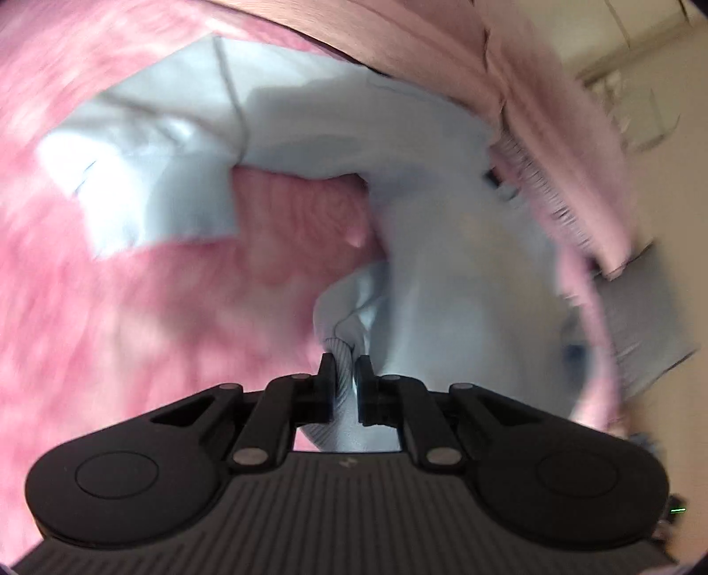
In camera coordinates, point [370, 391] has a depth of 10.2 centimetres.
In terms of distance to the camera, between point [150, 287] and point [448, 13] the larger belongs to point [448, 13].
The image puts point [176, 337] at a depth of 15.1 centimetres.
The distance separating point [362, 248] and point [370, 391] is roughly 16.0 centimetres.
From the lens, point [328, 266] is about 22.9 centimetres away.
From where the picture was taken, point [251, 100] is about 22.7 centimetres away.
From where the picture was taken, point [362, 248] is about 24.9 centimetres away.
